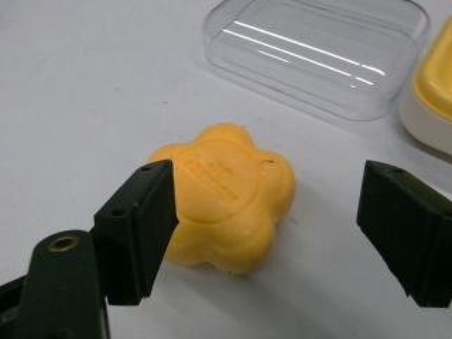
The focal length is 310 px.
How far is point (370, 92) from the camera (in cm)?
18.7
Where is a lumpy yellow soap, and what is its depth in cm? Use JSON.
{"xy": [233, 177], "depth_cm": 11.9}
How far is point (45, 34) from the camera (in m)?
0.238
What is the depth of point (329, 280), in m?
0.132
